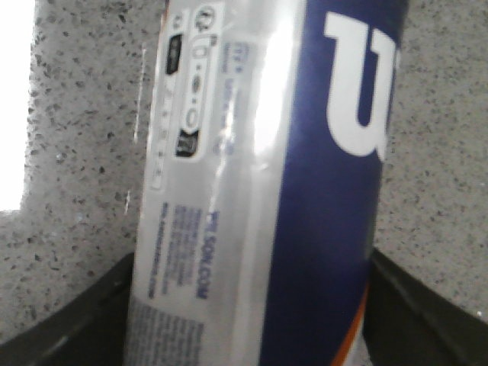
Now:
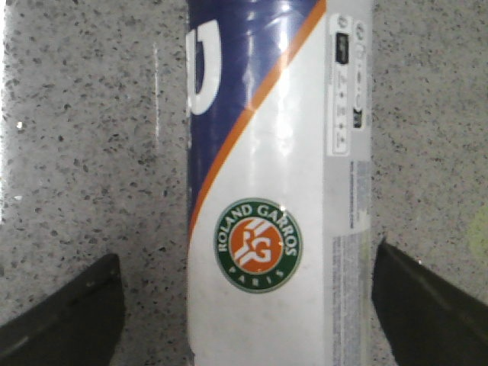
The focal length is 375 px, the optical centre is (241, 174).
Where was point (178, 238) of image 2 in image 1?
hidden
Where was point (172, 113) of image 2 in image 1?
hidden
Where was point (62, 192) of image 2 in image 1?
[102, 230]
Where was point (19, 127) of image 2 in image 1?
[59, 159]
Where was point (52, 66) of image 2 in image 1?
[98, 92]
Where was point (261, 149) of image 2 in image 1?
moved
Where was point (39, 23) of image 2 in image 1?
[86, 44]
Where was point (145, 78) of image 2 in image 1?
hidden
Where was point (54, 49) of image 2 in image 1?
[101, 73]
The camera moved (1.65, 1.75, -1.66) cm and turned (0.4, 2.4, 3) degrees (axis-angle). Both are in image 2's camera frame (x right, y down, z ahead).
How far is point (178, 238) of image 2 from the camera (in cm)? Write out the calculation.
Match in image 1: hidden, so can't triangulate
Estimated depth ~ 17.5 cm
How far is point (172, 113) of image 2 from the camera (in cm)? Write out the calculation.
Match in image 1: hidden, so can't triangulate
Estimated depth ~ 17.3 cm
